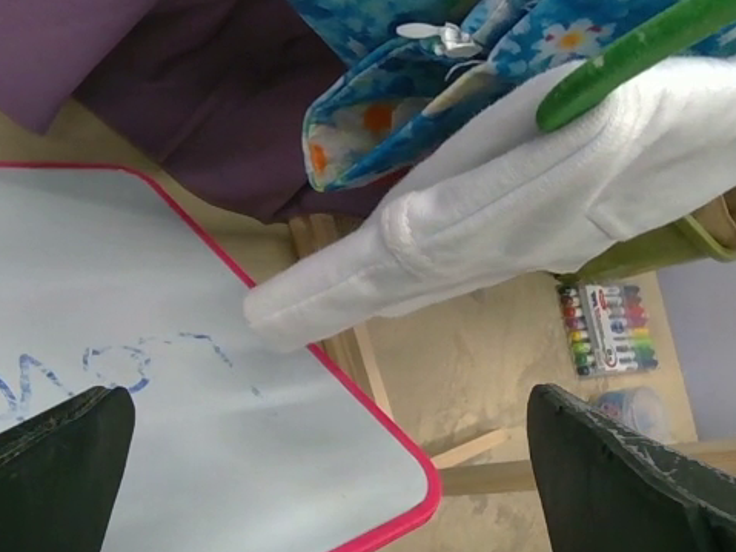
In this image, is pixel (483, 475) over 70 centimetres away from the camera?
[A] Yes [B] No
[B] No
